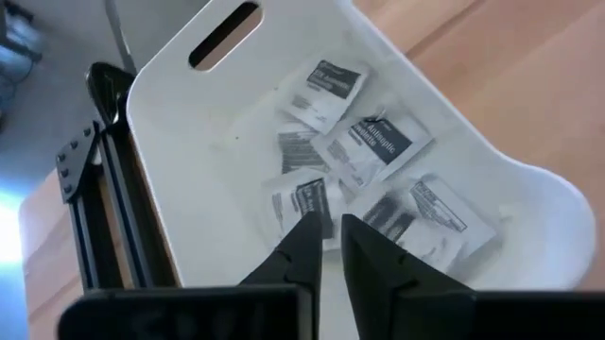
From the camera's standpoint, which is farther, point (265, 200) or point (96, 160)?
point (96, 160)

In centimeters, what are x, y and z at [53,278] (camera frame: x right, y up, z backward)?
(-23.2, -9.7, -27.9)

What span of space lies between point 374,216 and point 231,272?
82 mm

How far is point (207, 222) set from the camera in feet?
0.54

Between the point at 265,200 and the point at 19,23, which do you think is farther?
the point at 19,23

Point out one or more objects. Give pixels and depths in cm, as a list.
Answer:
- white plastic handled tray (190, 161): 18.8 cm

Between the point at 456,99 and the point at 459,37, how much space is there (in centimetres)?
4.1

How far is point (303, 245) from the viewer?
3.10 inches

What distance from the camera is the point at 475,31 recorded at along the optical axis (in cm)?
18.1

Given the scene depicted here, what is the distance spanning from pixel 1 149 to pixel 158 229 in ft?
8.91

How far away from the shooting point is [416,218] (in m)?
0.16

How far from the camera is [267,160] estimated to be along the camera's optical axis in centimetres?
20.7

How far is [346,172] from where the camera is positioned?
181mm

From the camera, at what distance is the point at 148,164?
14.9 centimetres

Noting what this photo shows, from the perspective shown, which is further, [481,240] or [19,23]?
[19,23]

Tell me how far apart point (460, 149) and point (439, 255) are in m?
0.06

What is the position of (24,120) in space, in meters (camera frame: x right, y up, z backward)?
(-1.902, 0.352, -2.049)

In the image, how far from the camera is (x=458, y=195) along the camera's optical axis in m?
0.16
